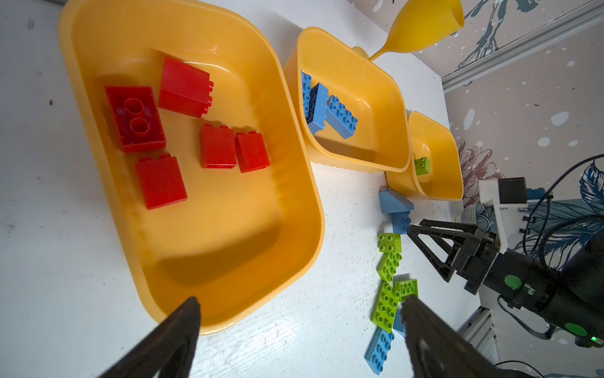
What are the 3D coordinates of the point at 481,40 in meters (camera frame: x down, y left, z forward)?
(-0.394, -0.531, 0.623)

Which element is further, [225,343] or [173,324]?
[225,343]

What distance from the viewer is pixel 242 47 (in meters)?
0.23

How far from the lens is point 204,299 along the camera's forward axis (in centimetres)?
18.6

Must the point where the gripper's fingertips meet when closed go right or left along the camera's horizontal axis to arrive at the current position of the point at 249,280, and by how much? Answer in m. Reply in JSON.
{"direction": "left", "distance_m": 0.049}

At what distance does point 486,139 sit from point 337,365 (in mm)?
773

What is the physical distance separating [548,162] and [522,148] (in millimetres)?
64

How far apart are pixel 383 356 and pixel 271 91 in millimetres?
396

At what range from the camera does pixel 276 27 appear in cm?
32.0

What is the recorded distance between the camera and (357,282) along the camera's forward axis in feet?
1.11

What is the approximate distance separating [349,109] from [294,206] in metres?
0.23

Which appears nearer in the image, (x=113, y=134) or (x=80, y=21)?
(x=80, y=21)

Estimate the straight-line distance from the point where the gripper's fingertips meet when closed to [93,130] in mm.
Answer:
152

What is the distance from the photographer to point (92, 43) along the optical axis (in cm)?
15.5

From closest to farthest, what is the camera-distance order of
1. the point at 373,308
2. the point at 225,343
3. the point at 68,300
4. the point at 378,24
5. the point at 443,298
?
1. the point at 68,300
2. the point at 225,343
3. the point at 373,308
4. the point at 443,298
5. the point at 378,24

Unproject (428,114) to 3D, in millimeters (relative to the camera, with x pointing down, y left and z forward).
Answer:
(-190, -374, 623)

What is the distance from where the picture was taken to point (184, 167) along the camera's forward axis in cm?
21.3

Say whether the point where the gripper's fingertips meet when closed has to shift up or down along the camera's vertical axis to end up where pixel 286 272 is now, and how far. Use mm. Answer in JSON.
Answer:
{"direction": "down", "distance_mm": 28}

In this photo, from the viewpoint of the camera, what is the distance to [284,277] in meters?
0.20

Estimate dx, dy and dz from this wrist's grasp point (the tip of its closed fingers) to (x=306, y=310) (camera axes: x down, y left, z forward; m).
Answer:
(0.101, -0.008, 0.180)

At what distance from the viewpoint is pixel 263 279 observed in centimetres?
20.3

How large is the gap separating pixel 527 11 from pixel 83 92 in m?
0.90

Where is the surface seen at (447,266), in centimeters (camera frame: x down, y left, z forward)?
(10.4, -19.7, 28.6)

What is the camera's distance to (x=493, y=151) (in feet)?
2.21

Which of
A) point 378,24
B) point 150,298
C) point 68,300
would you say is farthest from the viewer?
point 378,24

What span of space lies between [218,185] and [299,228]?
10.0 cm

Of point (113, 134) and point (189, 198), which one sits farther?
point (189, 198)
